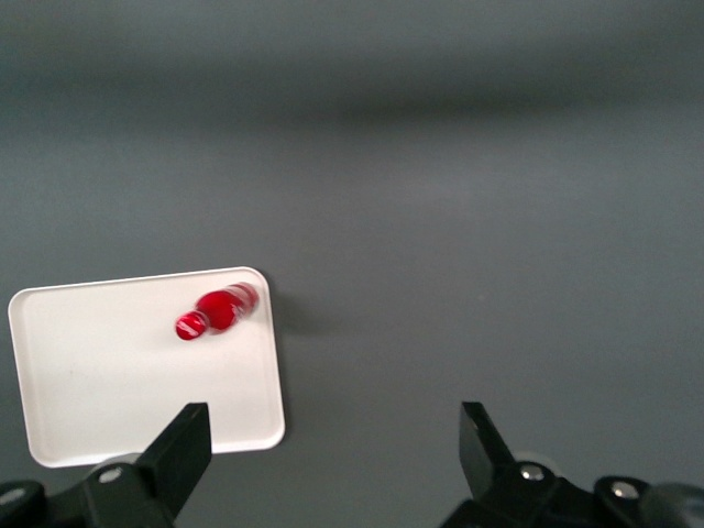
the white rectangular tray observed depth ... 62.1 centimeters
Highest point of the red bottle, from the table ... 18.1 centimeters
